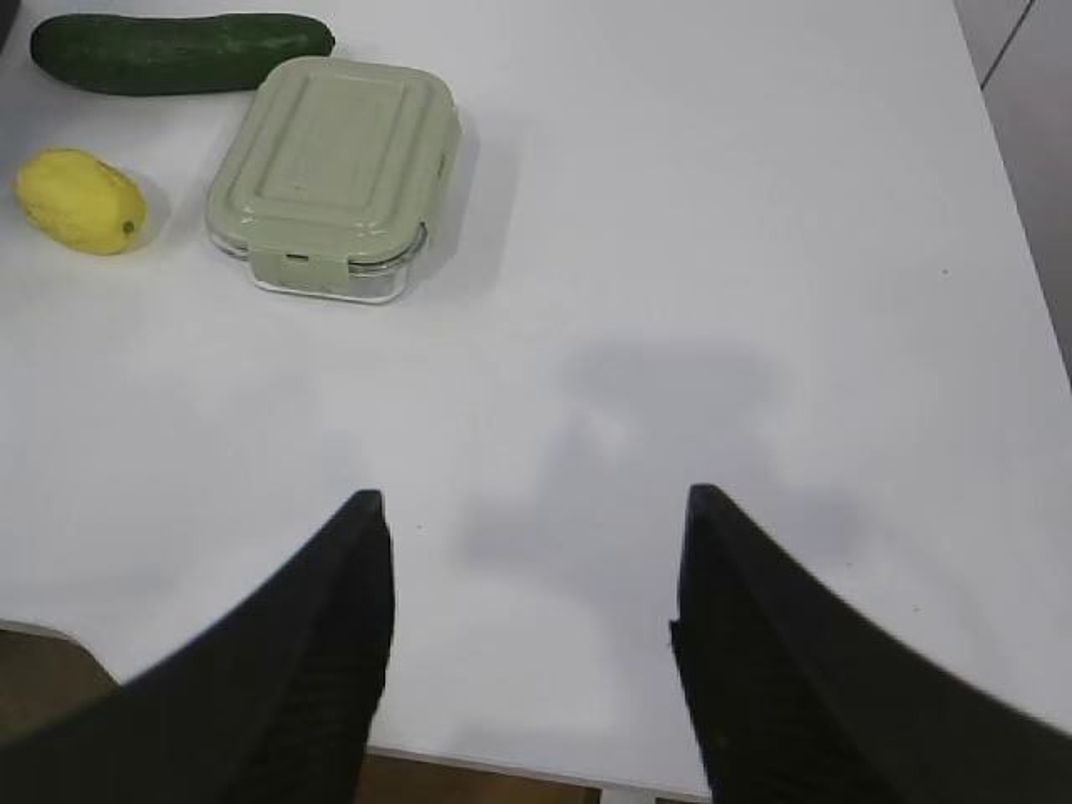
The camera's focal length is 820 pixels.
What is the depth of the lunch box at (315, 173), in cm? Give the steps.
Real span ≈ 10.9 cm
Edges: (225, 156), (446, 200)
Span in the image = √((446 - 225)² + (200 - 156)²) = 225 px
Distance = focal length · real span / span in the image = 820 · 10.9 / 225 = 39.7 cm
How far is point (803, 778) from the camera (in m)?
0.072
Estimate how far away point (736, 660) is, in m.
0.093
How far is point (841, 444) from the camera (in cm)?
39.9
